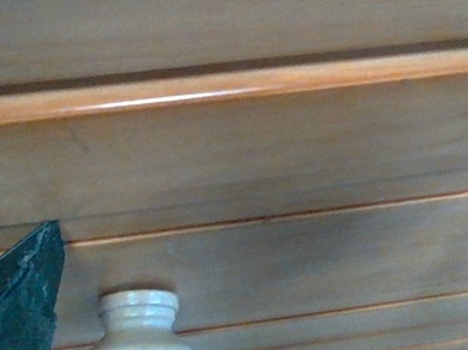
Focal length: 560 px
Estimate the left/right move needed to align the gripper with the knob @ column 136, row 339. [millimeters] Something like 27 mm to the left.
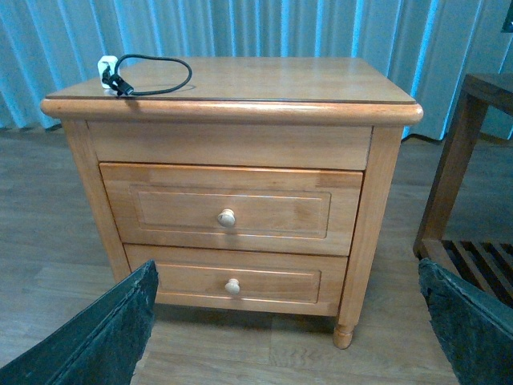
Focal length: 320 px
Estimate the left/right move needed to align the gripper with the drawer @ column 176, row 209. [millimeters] Something like 132 mm to the left.
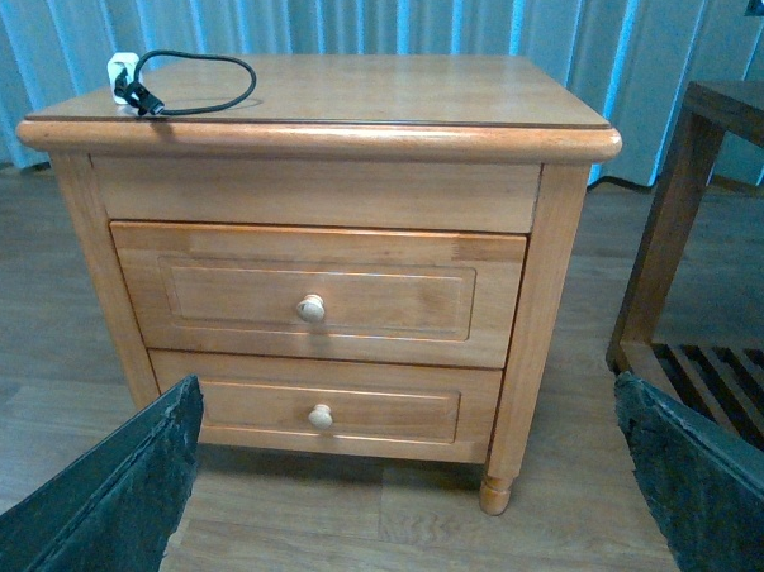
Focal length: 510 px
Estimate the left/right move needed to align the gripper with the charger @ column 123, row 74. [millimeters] Something like 199 mm to the left.
